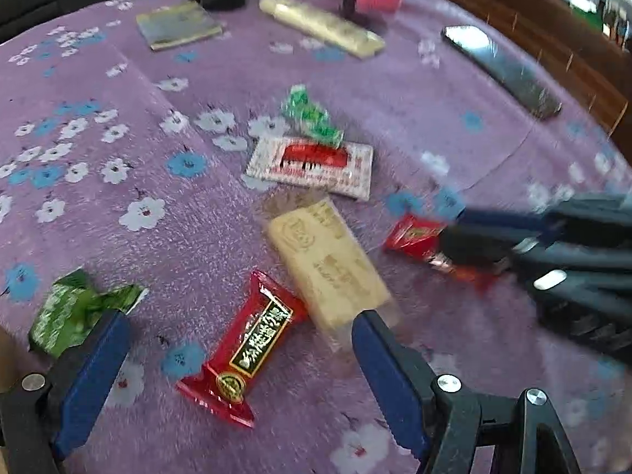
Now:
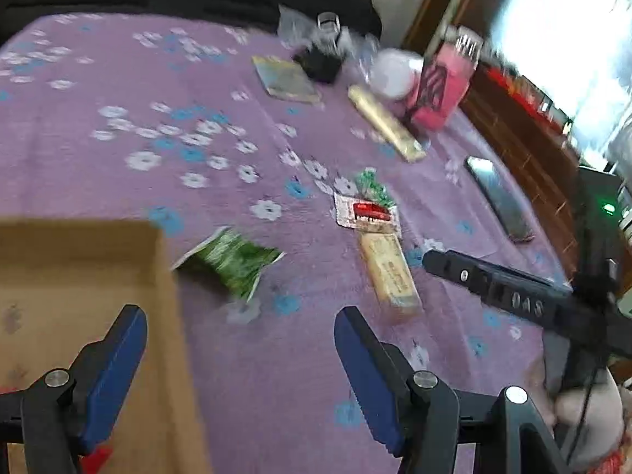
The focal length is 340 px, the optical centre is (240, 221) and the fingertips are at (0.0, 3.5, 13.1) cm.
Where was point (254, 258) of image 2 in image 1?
[98, 314]
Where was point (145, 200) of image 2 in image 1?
[0, 263]
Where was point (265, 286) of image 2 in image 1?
[148, 339]
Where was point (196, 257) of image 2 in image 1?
[31, 335]
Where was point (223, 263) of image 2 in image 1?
[52, 338]
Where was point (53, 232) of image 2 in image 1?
out of view
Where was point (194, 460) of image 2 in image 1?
out of view
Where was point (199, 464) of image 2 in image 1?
out of view
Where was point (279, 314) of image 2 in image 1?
[171, 383]
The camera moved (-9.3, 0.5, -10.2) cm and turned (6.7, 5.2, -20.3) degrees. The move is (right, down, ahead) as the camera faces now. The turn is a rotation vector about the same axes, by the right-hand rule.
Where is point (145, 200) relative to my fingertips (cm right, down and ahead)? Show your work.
Match in image 1: (0, 263)
Lens distortion: too large to triangulate
Depth ≈ 25.9 cm
Right of the camera ≈ -7.5 cm
Down from the camera ≈ -1.7 cm
Offset = (right, down, depth) − fingertips = (-7.5, -1.7, 25.9) − (0.0, 3.5, 13.1) = (-7.5, -5.2, 12.8) cm
Would closing now pinch that exact spot? no
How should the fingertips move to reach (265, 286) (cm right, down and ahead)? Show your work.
Match in image 1: (148, 339)
Lens distortion: small
Corrected for the turn = (148, 339) rotated by (-6.7, -5.2, 20.3) degrees = (64, 341)
Parallax in x = 64 − 265 = -201 px
Pixels from centre = 64 − 240 = -176 px
Depth = (focal length × move right − pixels from centre × move ahead) ÷ parallax = (340 × (-9.3) − (-176) × (-10.2)) ÷ (-201) = (-3162 − 1795.2) ÷ (-201) = -4957.2 ÷ (-201) = 24.7 cm
Right of the camera = (x − centre x) × depth ÷ focal length = (265 − 240) × 24.7 ÷ 340 = 1.8 cm
Down from the camera = (y − centre y) × depth ÷ focal length = (286 − 221) × 24.7 ÷ 340 = 4.7 cm
Offset = (right, down, depth) − fingertips = (1.8, 4.7, 24.7) − (0.0, 3.5, 13.1) = (1.8, 1.2, 11.6) cm
Would closing now pinch that exact spot? no
